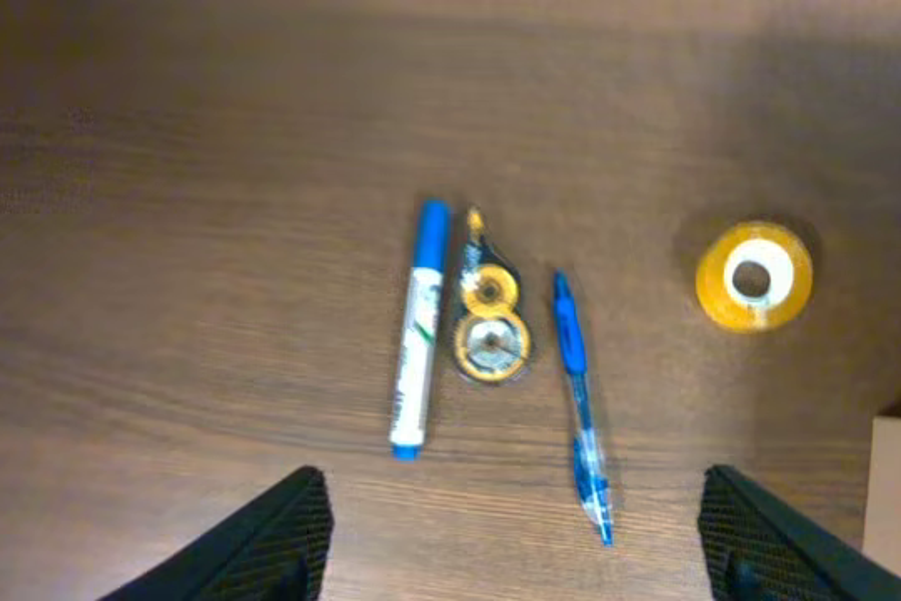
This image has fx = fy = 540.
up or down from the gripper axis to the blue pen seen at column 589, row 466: down
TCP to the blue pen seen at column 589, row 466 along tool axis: 0.146 m
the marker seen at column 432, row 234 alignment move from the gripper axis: 0.049 m left, 0.027 m down
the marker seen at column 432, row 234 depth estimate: 0.301 m
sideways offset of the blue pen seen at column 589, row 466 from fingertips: 0.036 m right
